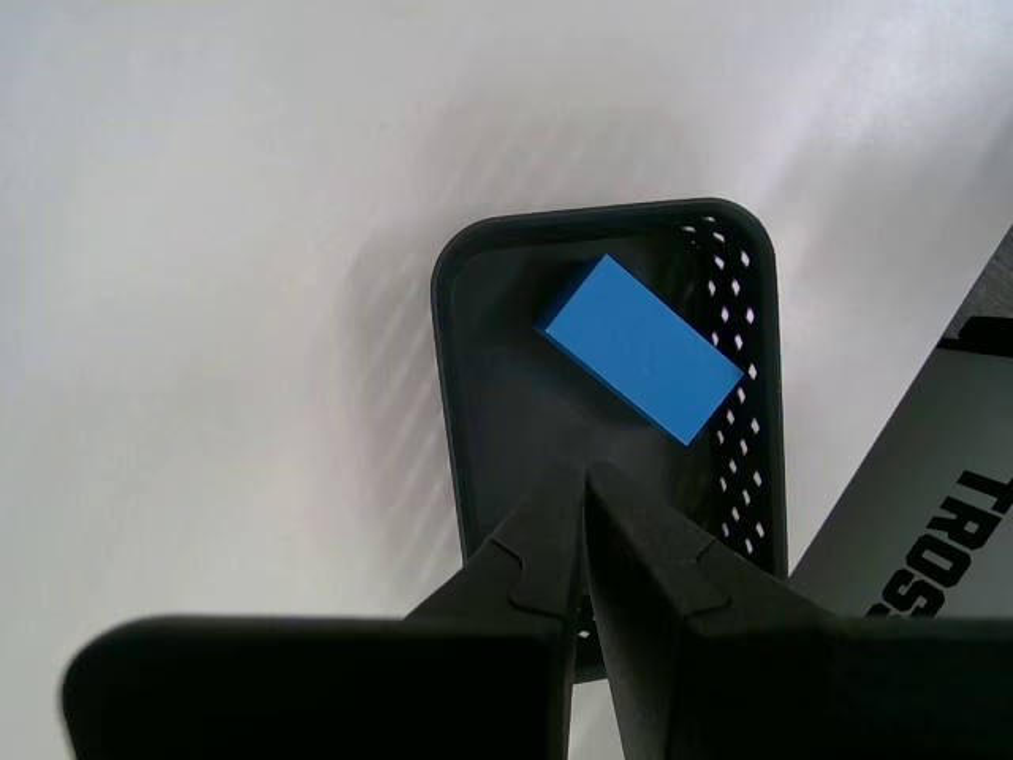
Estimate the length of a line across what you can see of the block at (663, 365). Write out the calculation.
True span ≈ 7.8 cm
Opposite edges: (574, 293), (716, 407)
Span in the image = √((716 - 574)² + (407 - 293)²) = 182 px
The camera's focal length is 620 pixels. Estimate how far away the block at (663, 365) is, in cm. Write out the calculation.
Depth = focal length × true span / span in the image = 620 × 7.8 / 182 = 26.6 cm
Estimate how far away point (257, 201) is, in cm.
26.5
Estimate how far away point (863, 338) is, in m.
0.325
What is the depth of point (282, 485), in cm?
28.0
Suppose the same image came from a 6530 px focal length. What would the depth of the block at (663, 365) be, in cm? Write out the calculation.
Depth = focal length × true span / span in the image = 6530 × 7.8 / 182 = 279.9 cm
